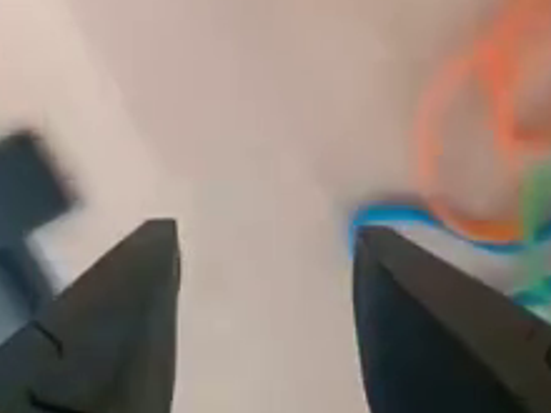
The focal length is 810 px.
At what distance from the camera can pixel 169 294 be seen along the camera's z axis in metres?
0.09

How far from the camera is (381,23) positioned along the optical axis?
0.574 feet

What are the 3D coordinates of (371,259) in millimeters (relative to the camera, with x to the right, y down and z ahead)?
(11, 6, 99)

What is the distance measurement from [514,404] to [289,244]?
0.14m

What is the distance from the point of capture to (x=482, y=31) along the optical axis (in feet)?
0.56

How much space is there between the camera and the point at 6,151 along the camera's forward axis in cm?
20.1

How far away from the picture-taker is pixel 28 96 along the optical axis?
0.20 m

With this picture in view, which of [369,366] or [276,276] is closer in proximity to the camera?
[369,366]

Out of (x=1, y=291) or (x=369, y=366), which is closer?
(x=369, y=366)

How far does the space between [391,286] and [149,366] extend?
0.03 metres

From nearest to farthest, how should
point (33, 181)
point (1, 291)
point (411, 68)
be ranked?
point (411, 68), point (33, 181), point (1, 291)

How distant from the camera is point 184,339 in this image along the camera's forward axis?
22.0 centimetres

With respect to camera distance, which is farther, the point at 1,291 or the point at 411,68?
the point at 1,291

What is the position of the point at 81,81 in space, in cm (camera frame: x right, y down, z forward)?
(-4.8, -3.1, 19.5)

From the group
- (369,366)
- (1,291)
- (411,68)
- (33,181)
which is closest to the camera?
(369,366)

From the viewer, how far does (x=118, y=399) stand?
6.3 cm

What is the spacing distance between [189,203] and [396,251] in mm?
111

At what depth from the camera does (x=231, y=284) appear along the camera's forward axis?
8.28 inches

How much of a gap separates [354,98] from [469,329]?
4.37 inches

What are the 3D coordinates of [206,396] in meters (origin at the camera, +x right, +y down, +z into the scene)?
(-0.019, 0.051, 0.227)

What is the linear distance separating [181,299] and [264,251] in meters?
0.03

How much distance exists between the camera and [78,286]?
8.2 centimetres

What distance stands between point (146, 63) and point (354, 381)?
0.315ft
